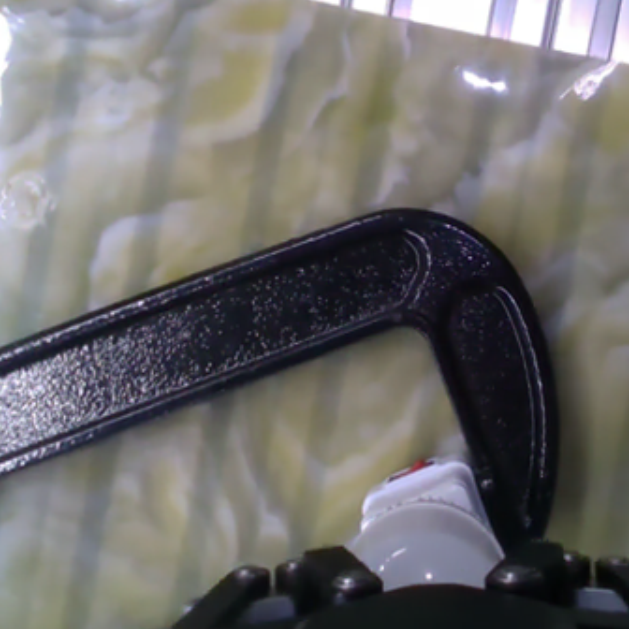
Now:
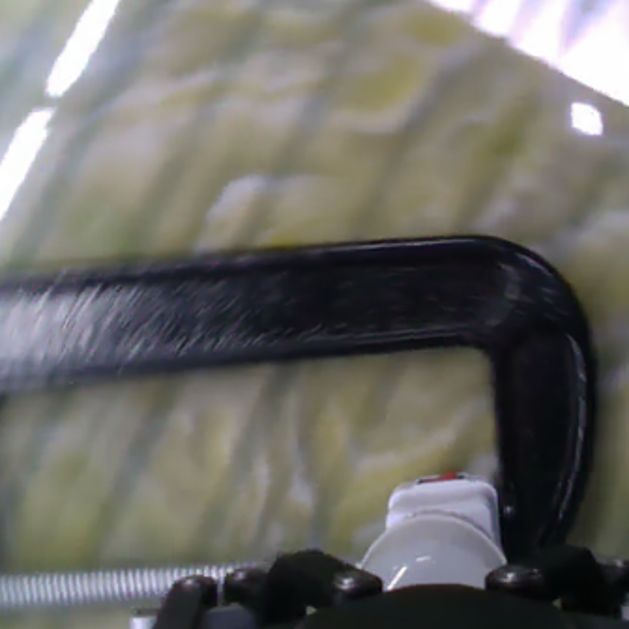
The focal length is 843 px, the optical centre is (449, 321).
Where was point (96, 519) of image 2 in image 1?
[67, 612]
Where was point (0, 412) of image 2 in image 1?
out of view
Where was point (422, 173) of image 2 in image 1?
[302, 163]
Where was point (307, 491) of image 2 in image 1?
[278, 521]
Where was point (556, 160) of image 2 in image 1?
[432, 112]
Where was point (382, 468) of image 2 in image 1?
[350, 477]
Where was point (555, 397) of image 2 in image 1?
[499, 355]
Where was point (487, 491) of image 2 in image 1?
[460, 470]
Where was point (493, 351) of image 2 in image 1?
[427, 325]
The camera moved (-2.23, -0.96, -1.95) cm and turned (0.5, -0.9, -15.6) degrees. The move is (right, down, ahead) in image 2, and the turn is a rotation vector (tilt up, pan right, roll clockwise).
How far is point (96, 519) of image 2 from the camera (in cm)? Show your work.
Same point in image 1: (67, 612)
Lens distortion: small
With the camera's turn undone = (67, 612) rotated by (-0.5, 0.9, 15.6) degrees = (17, 507)
Disparity in x = 17 - 96 = -79 px
Pixels from centre = 17 - 449 = -432 px
Depth = (focal length * move right - pixels from centre * move ahead) / disparity = (843 * (-2.23) - (-432) * (-1.95)) / (-79) = (-1879.89 - 842.4) / (-79) = -2722.29 / (-79) = 34.5 cm
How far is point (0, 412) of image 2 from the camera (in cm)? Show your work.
Same point in image 1: out of view, so can't triangulate
Depth ~ 35.4 cm
